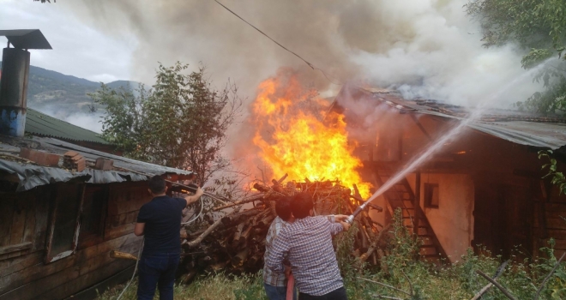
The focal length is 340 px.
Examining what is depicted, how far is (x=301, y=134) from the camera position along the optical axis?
48.0 ft

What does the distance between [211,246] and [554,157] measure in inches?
296

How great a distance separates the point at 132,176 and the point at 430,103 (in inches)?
364

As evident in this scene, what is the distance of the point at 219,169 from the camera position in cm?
1320

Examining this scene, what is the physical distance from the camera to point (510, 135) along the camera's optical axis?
6.08 metres

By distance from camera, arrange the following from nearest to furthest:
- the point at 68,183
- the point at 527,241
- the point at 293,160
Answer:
the point at 68,183
the point at 527,241
the point at 293,160

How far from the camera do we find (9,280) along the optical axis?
463 centimetres

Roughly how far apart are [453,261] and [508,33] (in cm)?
784

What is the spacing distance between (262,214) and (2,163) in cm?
597

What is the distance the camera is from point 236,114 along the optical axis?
1361cm

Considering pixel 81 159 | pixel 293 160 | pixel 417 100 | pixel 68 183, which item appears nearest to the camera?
pixel 81 159

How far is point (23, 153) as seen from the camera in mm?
4242

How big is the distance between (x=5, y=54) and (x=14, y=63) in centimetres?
25

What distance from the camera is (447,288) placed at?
251 inches

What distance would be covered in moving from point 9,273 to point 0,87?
14.7 ft

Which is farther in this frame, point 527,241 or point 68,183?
point 527,241

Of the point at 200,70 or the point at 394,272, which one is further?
the point at 200,70

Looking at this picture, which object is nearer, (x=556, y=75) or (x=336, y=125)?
(x=556, y=75)

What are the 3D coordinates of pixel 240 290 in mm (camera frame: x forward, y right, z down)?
(5871, -727, 2400)

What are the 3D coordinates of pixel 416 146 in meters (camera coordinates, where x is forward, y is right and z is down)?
(11.70, 4.55, -0.13)

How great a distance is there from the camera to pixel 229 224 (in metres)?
8.48

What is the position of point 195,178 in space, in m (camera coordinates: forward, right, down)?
(12.62, -3.20, 1.06)
